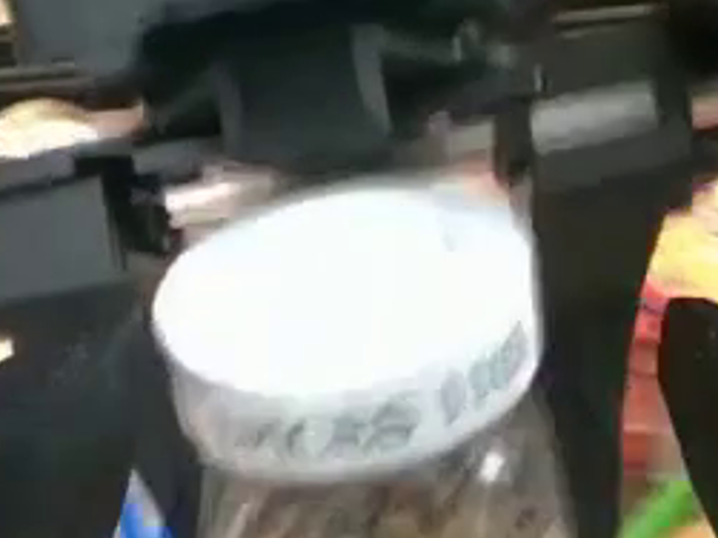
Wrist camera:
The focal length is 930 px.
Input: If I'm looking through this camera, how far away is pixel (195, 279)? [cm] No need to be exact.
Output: 11
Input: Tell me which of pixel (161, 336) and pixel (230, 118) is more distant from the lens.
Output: pixel (230, 118)
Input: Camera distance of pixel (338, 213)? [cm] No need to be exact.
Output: 11
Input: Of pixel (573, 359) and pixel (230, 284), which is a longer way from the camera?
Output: pixel (573, 359)
